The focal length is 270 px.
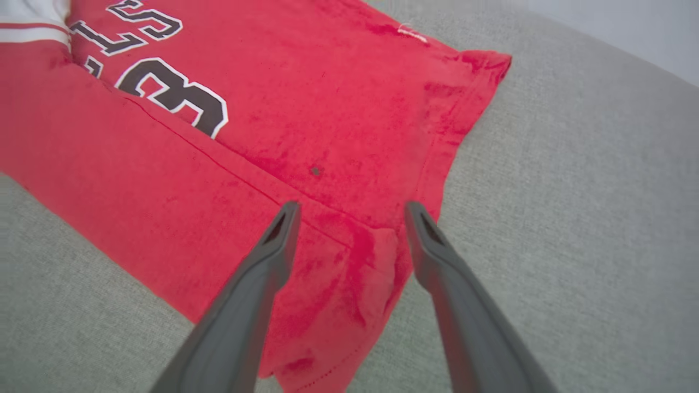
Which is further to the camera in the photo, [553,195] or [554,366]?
[553,195]

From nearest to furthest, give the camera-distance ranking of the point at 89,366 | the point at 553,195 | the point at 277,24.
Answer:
the point at 89,366, the point at 553,195, the point at 277,24

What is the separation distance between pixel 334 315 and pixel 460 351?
83mm

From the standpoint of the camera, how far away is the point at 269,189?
155 mm

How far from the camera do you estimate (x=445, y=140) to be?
0.176m

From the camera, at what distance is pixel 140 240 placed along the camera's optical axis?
5.76 inches

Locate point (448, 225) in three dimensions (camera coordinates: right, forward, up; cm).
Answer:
(6.0, 16.0, -1.9)

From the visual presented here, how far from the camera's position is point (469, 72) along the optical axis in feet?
0.621

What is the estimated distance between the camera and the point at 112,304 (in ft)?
0.465

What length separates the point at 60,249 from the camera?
0.148 m

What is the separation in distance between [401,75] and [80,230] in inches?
8.72

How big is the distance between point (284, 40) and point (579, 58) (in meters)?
0.254

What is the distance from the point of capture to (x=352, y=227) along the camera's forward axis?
0.490 feet

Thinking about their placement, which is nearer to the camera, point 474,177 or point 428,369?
point 428,369

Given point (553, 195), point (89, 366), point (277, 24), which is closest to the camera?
point (89, 366)

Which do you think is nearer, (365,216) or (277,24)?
(365,216)

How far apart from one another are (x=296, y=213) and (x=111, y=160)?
137mm

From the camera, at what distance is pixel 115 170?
15.5 cm

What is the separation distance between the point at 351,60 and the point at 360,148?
7.4cm

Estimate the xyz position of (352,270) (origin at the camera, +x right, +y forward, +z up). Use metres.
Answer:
(0.003, 0.142, -0.040)

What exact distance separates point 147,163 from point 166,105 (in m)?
0.042

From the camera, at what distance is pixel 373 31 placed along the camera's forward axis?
20.8 cm

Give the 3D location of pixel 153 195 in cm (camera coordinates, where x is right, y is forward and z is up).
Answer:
(-11.1, 15.2, -0.1)
